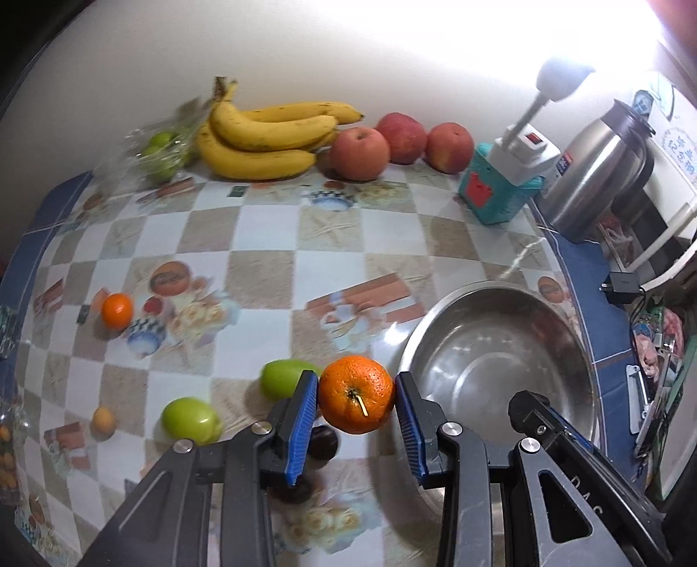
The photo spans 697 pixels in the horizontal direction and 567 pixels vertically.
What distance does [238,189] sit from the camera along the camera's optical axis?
275 mm

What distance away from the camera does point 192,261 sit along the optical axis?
0.229 meters

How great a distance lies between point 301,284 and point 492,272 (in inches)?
8.05

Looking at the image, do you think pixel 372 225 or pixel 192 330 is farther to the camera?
pixel 372 225

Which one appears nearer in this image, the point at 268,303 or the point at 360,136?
the point at 268,303

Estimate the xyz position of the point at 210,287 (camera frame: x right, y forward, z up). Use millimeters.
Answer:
(-131, 221, 18)

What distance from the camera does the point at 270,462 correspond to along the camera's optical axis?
0.220 ft

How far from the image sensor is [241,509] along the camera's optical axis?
0.045 meters

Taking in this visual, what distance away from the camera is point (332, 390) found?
110 mm

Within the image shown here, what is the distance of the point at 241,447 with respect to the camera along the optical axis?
6.8 cm

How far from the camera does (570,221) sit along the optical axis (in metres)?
0.313

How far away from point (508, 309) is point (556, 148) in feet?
0.739

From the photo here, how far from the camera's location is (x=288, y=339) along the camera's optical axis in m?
0.211

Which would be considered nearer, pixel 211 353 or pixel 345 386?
pixel 345 386

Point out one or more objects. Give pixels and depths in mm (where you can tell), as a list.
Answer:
- steel bowl (562, 323): 216 mm
- white lamp (522, 157): 192 mm
- steel kettle (606, 170)
- small tan fruit (103, 421)

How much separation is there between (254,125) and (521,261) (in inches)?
14.27

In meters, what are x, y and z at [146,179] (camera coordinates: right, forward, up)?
(-0.313, 0.281, 0.194)

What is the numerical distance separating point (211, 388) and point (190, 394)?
2.0 centimetres
